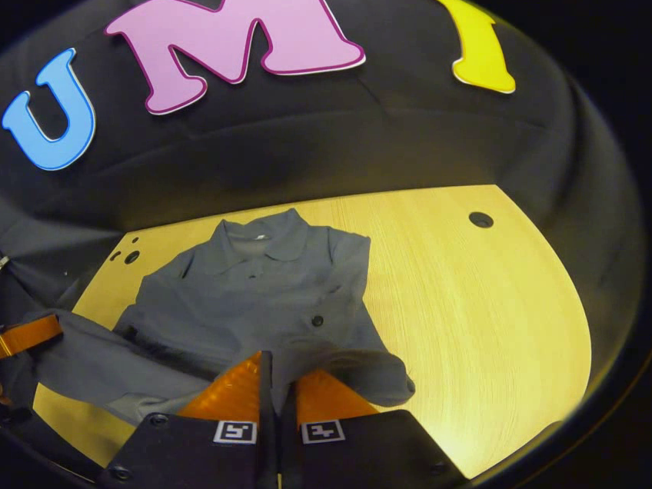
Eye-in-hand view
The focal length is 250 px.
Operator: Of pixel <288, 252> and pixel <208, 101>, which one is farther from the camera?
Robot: Pixel <288, 252>.
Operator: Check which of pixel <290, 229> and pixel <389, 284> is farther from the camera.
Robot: Pixel <290, 229>.
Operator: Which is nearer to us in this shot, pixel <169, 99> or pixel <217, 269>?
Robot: Pixel <169, 99>.
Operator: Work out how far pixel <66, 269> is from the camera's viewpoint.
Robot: 516 mm.
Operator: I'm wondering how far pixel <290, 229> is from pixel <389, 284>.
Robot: 231 mm.
